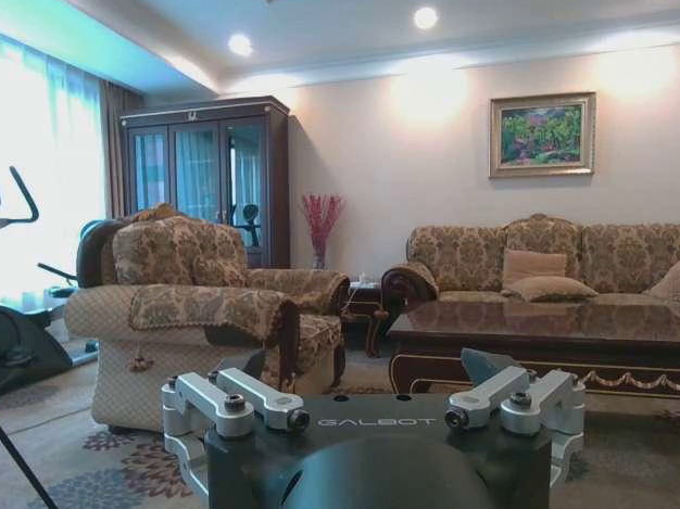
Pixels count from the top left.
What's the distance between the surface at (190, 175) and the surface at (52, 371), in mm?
About 1945 mm.

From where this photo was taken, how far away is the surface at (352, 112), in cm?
About 381.2 cm.

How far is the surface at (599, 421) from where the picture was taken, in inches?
About 76.4 in.

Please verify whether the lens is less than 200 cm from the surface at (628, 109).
No.

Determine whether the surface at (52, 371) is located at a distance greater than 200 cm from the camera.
Yes.

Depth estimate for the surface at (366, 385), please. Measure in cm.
About 245.7 cm.

